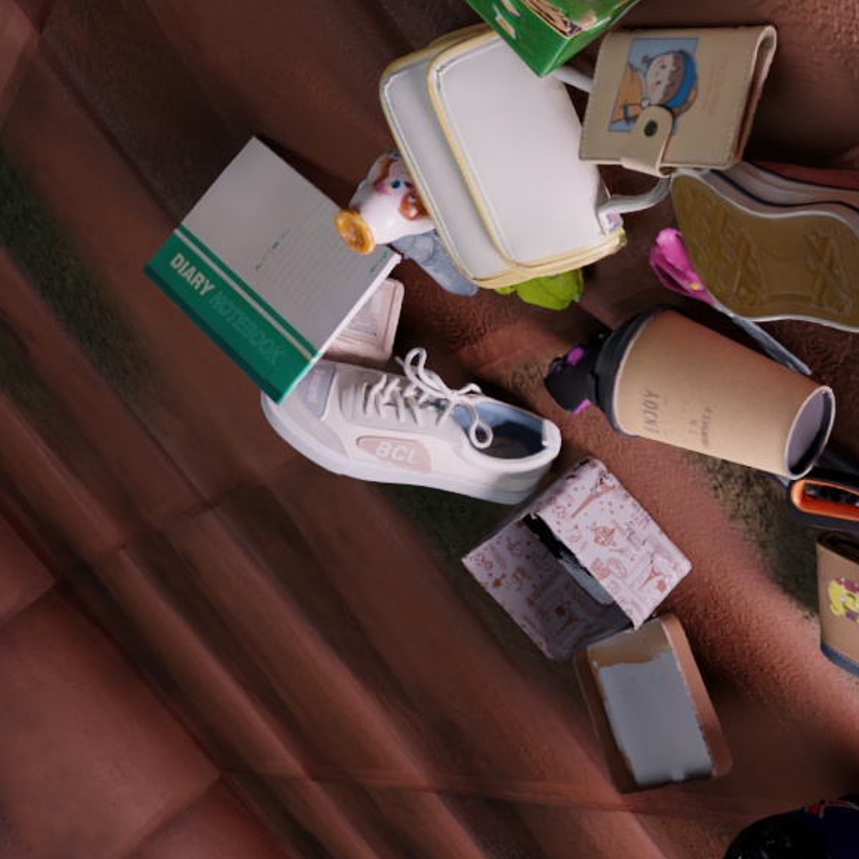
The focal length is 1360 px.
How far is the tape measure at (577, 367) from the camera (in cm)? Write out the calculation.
Opposite edges: (595, 333), (578, 413)
Physical size across the line of sight ≈ 5.9 cm
Size in the image = √((595 - 578)² + (413 - 333)²) = 82 px
Distance from the camera = focal length × physical size / size in the image = 1360 × 5.9 / 82 = 97.9 cm
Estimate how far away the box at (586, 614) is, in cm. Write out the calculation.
Opposite edges: (532, 498), (722, 776)
Physical size across the line of sight ≈ 27.9 cm
Size in the image = √((722 - 532)² + (776 - 498)²) = 337 px
Distance from the camera = focal length × physical size / size in the image = 1360 × 27.9 / 337 = 112.6 cm
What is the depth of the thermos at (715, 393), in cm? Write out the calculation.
Opposite edges: (597, 357), (833, 423)
Physical size across the line of sight ≈ 15.6 cm
Size in the image = √((833 - 597)² + (423 - 357)²) = 245 px
Distance from the camera = focal length × physical size / size in the image = 1360 × 15.6 / 245 = 86.6 cm
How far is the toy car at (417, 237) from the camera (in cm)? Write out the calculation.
Opposite edges: (375, 162), (453, 294)
Physical size across the line of sight ≈ 11.6 cm
Size in the image = √((453 - 375)² + (294 - 162)²) = 153 px
Distance from the camera = focal length × physical size / size in the image = 1360 × 11.6 / 153 = 103.1 cm
